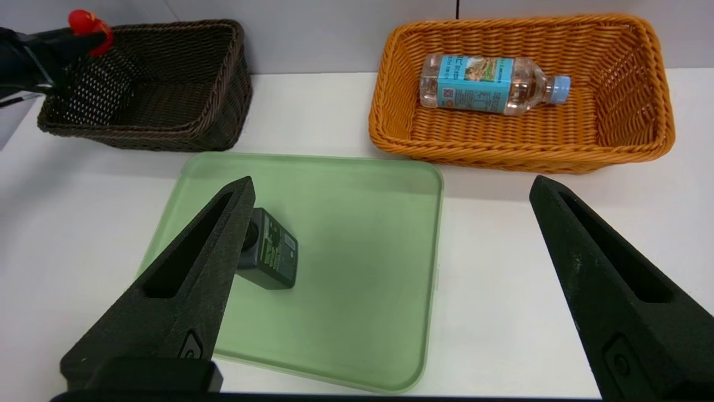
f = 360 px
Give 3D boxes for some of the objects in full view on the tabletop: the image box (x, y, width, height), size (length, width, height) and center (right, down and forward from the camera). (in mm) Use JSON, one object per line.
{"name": "orange wicker basket", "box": [369, 15, 306, 159], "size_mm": [298, 201, 88], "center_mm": [177, -113, 435]}

